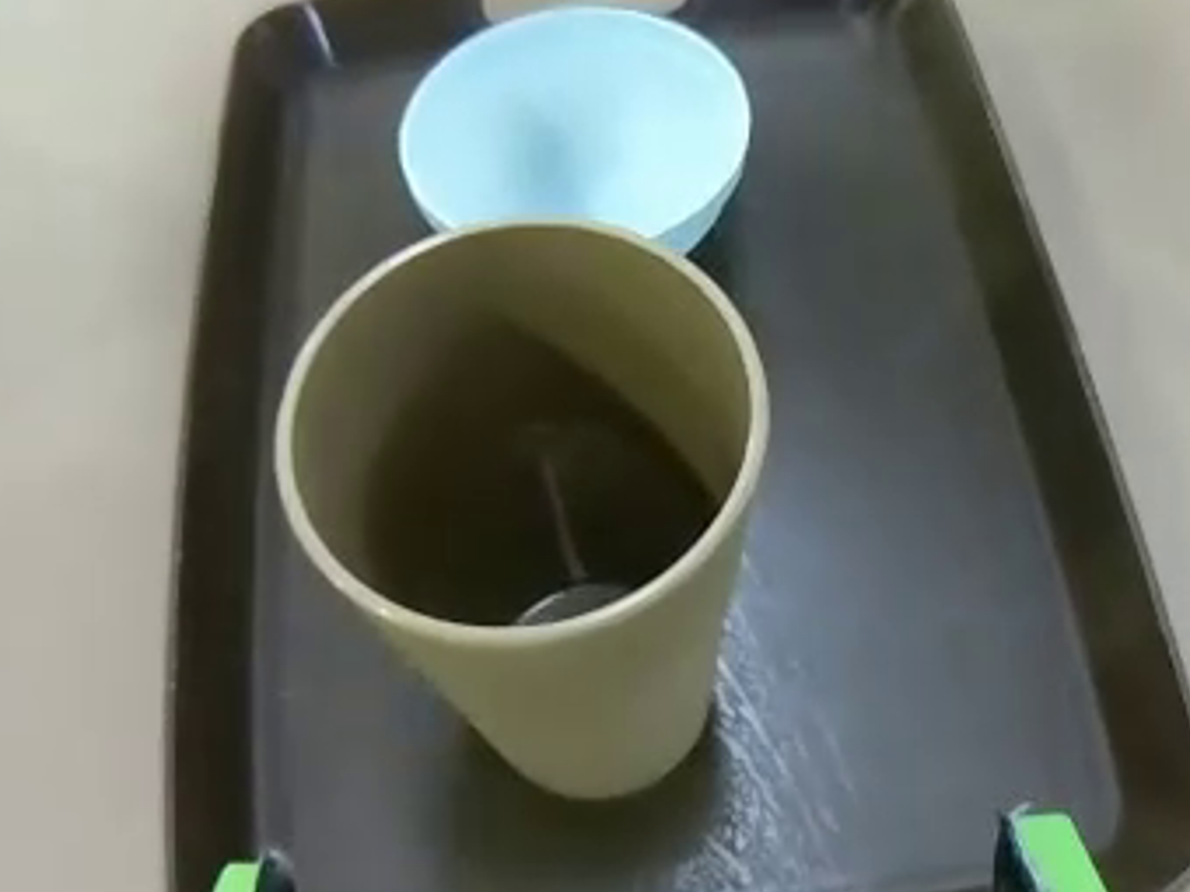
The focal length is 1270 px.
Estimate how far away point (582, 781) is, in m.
0.320
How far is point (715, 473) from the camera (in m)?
0.279
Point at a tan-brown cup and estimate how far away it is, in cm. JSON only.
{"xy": [523, 421], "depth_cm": 30.0}
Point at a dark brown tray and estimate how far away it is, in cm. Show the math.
Location: (943, 652)
Opposite edges: (177, 625), (1073, 346)
Apparent span = √((1073 − 177)² + (625 − 346)²) = 938 px
Actual span ≈ 29.0 cm
Distance from the camera = focal length × actual span / apparent span = 1270 × 29.0 / 938 = 39.3 cm
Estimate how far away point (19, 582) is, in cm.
37.4
